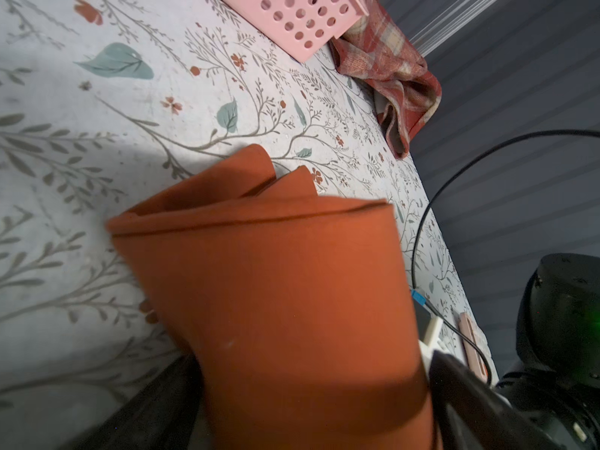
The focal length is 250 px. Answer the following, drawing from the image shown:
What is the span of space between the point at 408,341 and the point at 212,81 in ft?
0.60

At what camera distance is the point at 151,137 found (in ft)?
0.42

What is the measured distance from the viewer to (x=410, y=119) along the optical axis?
49.6cm

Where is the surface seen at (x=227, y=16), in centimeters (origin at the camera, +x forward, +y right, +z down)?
(21.2, -6.0, -16.3)

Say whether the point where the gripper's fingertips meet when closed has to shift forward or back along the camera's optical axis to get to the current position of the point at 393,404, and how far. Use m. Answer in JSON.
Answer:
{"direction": "back", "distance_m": 0.026}

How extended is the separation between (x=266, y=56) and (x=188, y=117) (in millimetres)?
130

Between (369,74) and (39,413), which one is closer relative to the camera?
(39,413)

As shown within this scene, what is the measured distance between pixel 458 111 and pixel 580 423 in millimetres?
569

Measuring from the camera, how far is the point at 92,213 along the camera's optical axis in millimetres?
99

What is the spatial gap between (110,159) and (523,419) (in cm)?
16.1

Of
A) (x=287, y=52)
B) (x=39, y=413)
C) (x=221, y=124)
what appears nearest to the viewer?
(x=39, y=413)

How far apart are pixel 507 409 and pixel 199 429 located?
9.7 cm

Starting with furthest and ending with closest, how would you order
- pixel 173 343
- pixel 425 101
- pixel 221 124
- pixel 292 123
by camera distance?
pixel 425 101 > pixel 292 123 > pixel 221 124 > pixel 173 343

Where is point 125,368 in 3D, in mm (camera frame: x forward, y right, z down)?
(90, -60, 47)

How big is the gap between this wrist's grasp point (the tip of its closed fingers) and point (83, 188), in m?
0.11

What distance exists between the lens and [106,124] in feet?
0.38

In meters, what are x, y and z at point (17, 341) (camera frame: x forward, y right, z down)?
(0.076, -0.081, 0.031)

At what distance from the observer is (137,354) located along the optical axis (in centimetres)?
9.4

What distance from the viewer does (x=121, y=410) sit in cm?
7.0

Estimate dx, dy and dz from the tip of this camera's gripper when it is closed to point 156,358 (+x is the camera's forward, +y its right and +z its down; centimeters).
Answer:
(0.2, -5.8, -0.3)

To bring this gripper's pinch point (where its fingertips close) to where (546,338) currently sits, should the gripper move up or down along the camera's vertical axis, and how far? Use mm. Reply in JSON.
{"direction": "down", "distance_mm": 23}

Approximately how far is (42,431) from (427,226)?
493mm

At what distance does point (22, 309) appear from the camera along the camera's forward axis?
7.9 centimetres

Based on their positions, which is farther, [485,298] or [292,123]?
[485,298]

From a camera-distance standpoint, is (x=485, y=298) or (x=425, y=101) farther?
(x=485, y=298)

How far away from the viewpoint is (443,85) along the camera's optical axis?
0.58 meters

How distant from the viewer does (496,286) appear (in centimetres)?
49.6
